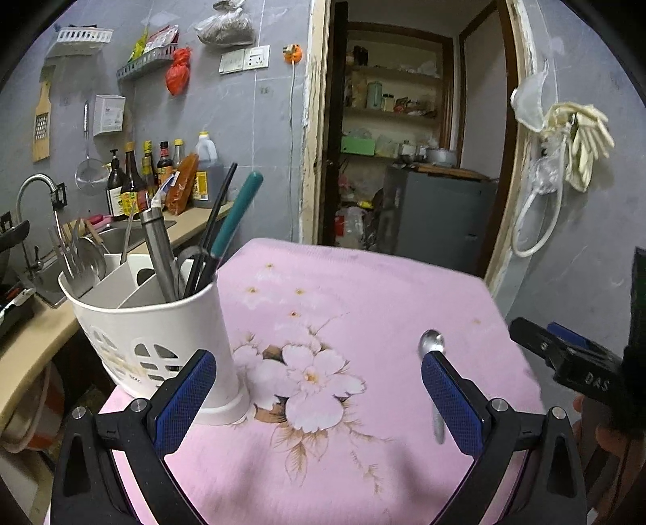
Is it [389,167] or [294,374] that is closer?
[294,374]

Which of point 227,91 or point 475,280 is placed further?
point 227,91

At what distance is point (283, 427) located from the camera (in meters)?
0.18

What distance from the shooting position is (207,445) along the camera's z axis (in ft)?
0.51

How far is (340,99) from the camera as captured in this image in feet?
4.07

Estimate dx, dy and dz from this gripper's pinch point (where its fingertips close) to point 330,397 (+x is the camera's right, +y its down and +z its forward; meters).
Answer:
(0.011, 0.071, 0.078)

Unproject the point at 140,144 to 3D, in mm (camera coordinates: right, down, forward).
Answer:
(-714, -545, 683)

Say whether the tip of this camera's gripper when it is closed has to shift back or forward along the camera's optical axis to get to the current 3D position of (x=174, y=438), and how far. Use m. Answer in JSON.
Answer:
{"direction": "back", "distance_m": 0.069}

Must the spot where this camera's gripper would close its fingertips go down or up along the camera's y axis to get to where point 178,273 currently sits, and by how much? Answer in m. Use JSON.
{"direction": "up", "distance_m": 0.040}

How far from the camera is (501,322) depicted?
303 mm

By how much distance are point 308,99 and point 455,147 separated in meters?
1.38

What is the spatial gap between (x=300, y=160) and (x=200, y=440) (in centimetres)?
71.8

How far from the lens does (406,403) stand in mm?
203

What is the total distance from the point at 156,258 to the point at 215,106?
29.42 inches

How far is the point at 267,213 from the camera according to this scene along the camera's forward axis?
30.52 inches

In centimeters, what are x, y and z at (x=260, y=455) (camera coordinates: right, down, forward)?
(-4.6, 13.7, 15.5)

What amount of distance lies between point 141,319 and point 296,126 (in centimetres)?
69.9

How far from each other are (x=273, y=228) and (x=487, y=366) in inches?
28.36

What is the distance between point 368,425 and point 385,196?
1.37m

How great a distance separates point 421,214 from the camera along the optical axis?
101.6 cm

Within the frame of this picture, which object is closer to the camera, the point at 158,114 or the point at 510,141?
the point at 510,141

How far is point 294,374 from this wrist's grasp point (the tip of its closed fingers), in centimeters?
11.6

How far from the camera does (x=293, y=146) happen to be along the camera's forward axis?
0.66 meters

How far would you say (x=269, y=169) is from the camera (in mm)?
700

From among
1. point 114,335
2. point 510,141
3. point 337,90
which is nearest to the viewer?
point 114,335

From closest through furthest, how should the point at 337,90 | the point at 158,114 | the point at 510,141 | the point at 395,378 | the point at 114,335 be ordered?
the point at 114,335
the point at 395,378
the point at 510,141
the point at 158,114
the point at 337,90

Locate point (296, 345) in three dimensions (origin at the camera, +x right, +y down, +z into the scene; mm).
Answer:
(-25, 70, 263)
